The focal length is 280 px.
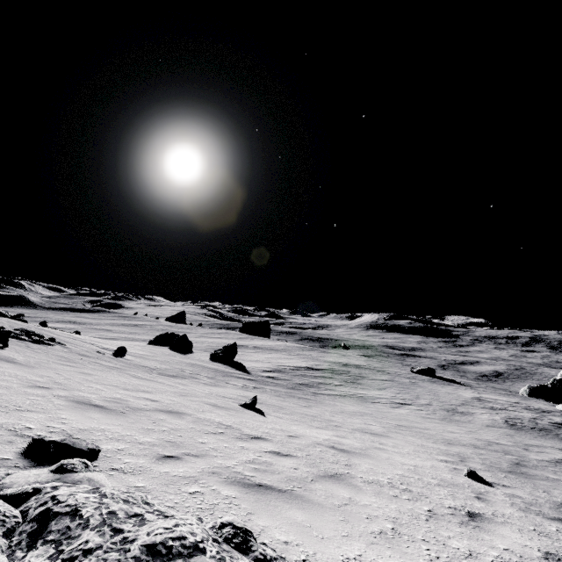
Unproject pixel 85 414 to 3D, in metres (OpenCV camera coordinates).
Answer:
(-3.55, 2.42, 5.11)

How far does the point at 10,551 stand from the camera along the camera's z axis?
5.22 ft

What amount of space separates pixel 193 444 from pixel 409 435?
1030cm

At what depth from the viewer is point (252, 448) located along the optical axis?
5566 millimetres

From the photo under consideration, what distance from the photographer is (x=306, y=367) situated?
106ft

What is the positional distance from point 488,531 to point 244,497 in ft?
11.6

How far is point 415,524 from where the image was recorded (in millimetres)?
3672

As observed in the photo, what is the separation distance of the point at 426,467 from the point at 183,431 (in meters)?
6.19

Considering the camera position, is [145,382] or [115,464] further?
[145,382]

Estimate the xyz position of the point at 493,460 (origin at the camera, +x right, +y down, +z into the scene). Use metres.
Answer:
(7.41, 6.25, 9.78)

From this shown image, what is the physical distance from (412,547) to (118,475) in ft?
10.8

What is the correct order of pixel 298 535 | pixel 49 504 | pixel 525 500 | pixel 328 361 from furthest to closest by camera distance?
pixel 328 361
pixel 525 500
pixel 298 535
pixel 49 504

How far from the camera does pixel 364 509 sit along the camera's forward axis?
380 cm

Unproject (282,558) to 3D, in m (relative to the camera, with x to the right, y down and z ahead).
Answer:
(0.01, 2.08, 2.11)

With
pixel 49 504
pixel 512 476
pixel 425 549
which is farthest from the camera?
pixel 512 476

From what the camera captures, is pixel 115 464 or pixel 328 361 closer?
pixel 115 464

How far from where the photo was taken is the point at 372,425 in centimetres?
1245

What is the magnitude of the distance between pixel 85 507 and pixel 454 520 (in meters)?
4.84

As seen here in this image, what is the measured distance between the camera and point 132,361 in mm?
16109

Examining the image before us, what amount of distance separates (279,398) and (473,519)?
37.9 ft

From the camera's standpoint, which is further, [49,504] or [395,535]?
[395,535]

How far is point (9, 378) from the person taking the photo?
19.9 feet

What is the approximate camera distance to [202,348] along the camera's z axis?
45.0 metres
